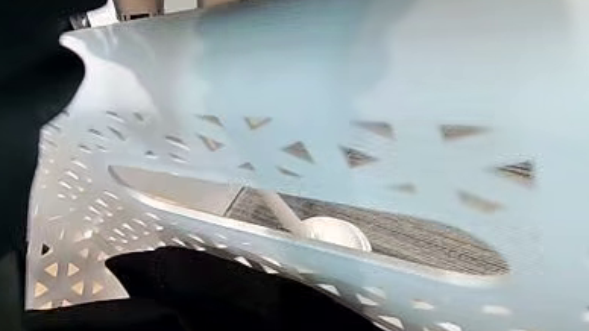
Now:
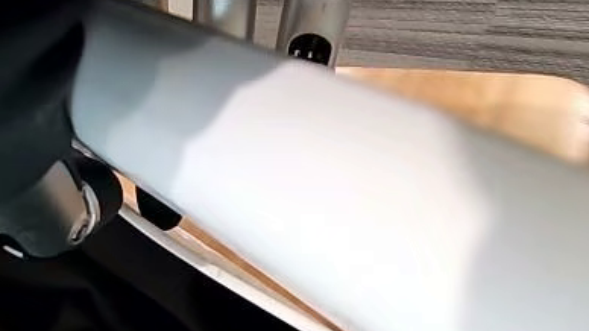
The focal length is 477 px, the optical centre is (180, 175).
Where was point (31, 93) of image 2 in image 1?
on the gripper
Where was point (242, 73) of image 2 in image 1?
moved
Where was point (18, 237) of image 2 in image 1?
on the gripper
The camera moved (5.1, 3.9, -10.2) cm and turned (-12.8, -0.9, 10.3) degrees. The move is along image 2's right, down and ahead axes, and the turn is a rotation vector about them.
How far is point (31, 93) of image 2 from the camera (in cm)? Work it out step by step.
In image 1: it moves with the camera, so can't triangulate
Depth ≈ 7.8 cm
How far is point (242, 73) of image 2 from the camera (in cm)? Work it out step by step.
In image 1: it moved, so can't triangulate
Depth ≈ 8.6 cm
